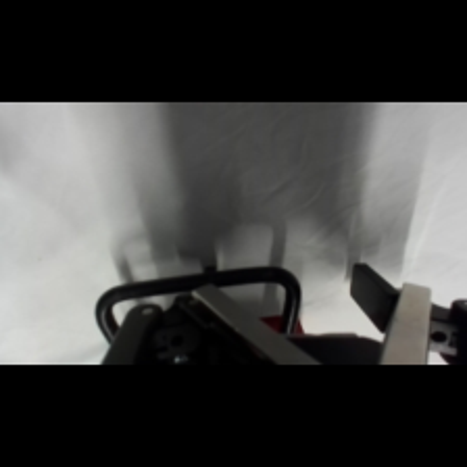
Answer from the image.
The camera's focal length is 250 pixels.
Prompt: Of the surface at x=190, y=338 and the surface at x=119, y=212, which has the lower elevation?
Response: The surface at x=119, y=212

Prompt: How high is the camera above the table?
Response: About 133 mm

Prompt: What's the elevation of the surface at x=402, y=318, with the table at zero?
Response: About 71 mm

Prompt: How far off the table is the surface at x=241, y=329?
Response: About 72 mm

